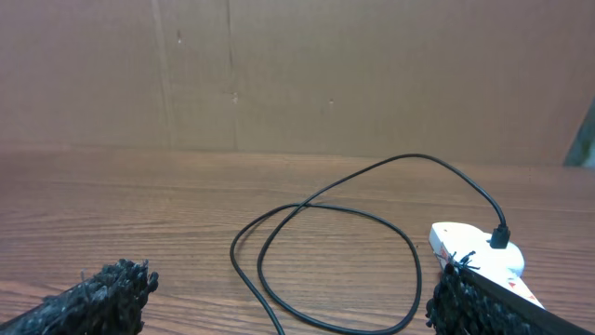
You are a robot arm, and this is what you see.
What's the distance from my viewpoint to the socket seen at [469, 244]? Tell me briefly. Approximately 30.9 centimetres.
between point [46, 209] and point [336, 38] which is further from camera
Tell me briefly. Probably point [336, 38].
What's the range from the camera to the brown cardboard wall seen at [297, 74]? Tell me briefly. Maybe 57.7 centimetres.
